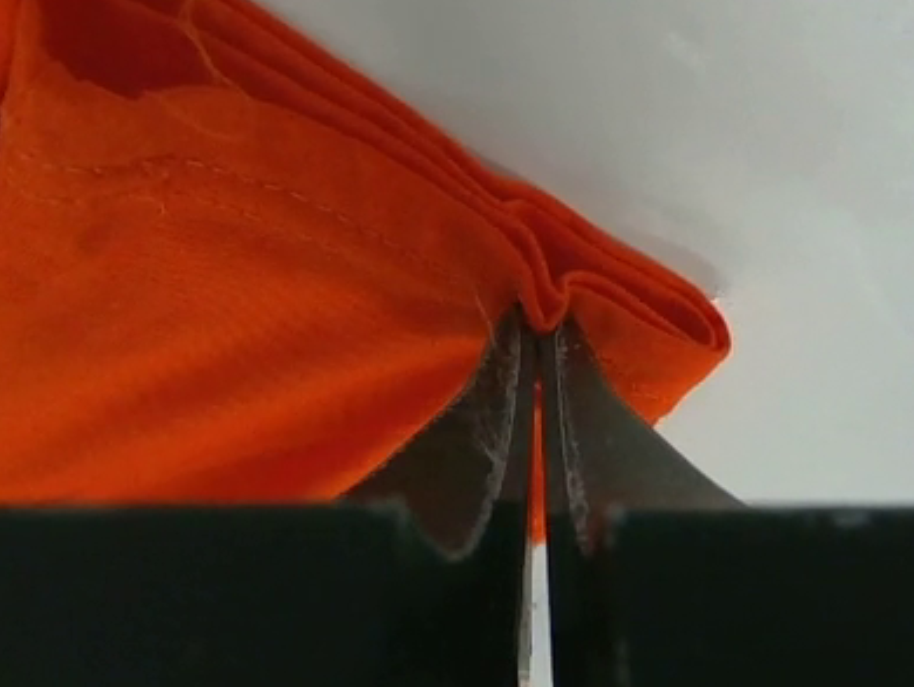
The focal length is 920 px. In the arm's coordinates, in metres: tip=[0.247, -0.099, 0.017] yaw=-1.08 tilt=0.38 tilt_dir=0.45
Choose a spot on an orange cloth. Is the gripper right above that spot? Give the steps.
Orange cloth: at (137, 254)
Going straight down, the gripper lands at: (538, 307)
Offset right in the image ≈ -0.063 m
Offset up in the image ≈ 0.016 m
Image right, in the arm's axes = (cos(yaw), sin(yaw)) = (cos(-1.08), sin(-1.08)) = (0.471, -0.882)
Image up, in the arm's axes = (-sin(yaw), cos(yaw)) = (0.882, 0.471)
Move = offset right · image right + offset up · image up = -0.063 · (0.471, -0.882) + 0.016 · (0.882, 0.471) = (-0.016, 0.063) m
Target = tip + move = (0.247, -0.099) + (-0.016, 0.063) = (0.231, -0.036) m
Distance to move = √((-0.016)² + 0.063²) = 0.065 m
Lined up (within 0.02 m)? 0.065 ≥ 0.02, so no
